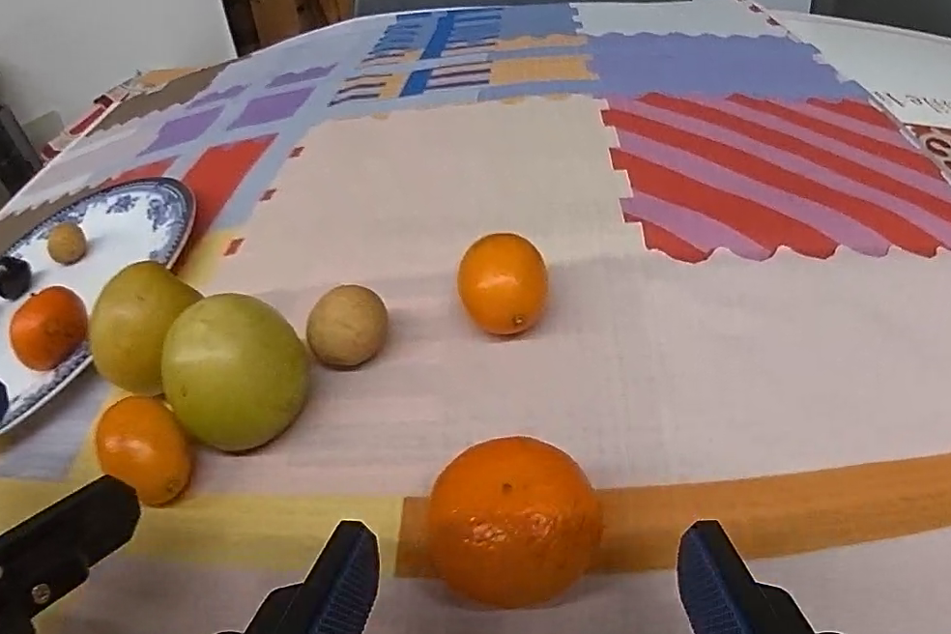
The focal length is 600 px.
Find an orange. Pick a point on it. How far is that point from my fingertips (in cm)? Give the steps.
Where the fingertips would meet: pixel (533, 536), depth: about 12.9 cm
Orange: pixel (513, 523), depth: about 12.1 cm
Forward = object depth - fingertip depth = 12.1 - 12.9 = -0.8 cm
Right of the fingertips: about -0.4 cm
Down from the fingertips: about -0.5 cm
Straight-line distance = sqrt(forward^2 + right^2 + down^2) = sqrt((-0.8)^2 + (-0.4)^2 + (-0.5)^2) = 1.0 cm
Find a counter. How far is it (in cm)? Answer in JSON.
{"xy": [856, 382], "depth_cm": 17.7}
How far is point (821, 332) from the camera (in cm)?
19.3
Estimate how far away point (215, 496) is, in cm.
16.7
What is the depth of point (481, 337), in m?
0.20
